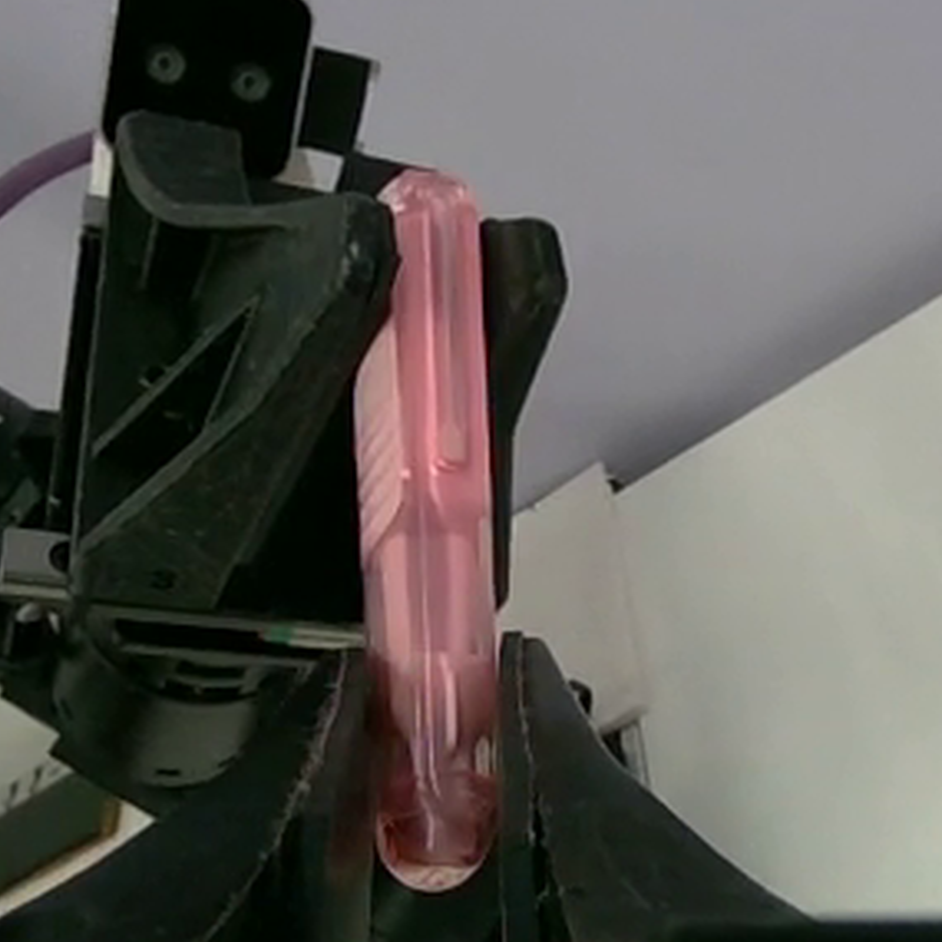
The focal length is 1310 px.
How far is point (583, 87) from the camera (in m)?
0.595
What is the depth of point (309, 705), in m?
0.121
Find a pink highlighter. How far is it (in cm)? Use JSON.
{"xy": [421, 381], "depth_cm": 15.4}
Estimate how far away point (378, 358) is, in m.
0.159
